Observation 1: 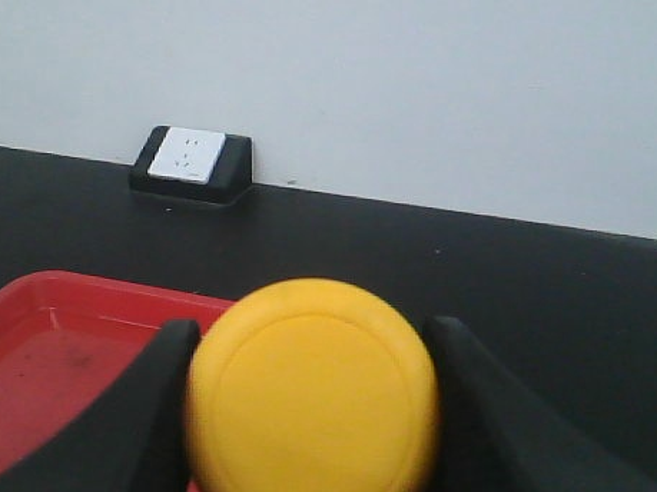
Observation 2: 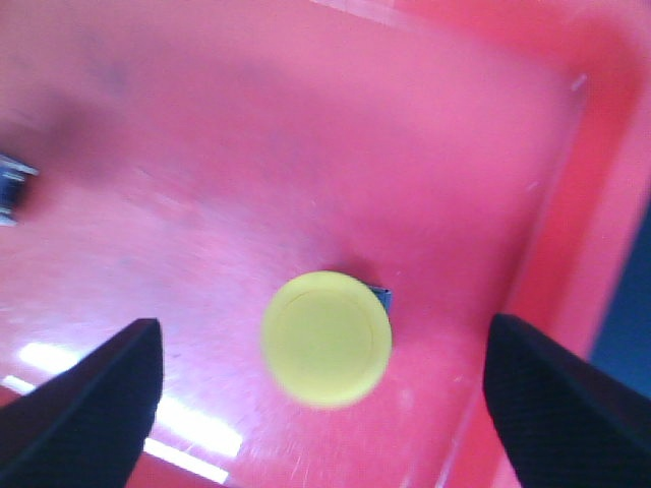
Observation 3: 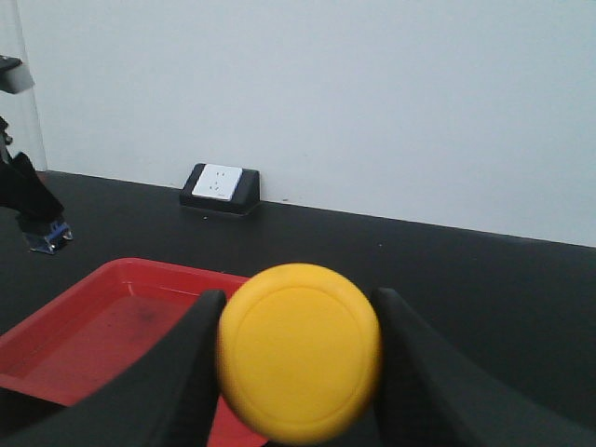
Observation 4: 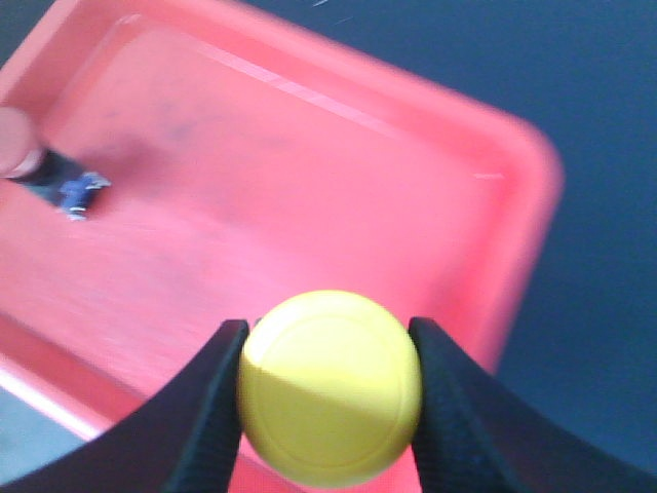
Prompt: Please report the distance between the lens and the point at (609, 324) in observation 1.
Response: 71.2 cm.

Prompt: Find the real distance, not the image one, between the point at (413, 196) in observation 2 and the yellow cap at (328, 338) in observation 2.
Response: Around 9.8 cm, point to point.

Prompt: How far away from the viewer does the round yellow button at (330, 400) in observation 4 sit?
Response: Roughly 10.6 cm.

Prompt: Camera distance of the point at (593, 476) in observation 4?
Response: Roughly 6.1 cm.

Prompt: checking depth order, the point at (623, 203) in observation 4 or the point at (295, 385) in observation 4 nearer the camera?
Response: The point at (295, 385) in observation 4, it seems.

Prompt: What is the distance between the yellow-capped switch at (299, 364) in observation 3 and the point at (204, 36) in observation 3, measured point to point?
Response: My estimate is 91.6 cm.

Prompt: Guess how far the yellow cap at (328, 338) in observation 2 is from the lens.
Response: Estimated at 15.1 cm.

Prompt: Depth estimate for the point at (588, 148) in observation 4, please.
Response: I'd say 33.4 cm.

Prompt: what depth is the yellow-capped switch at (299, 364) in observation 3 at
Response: It's roughly 10.2 cm from the lens.

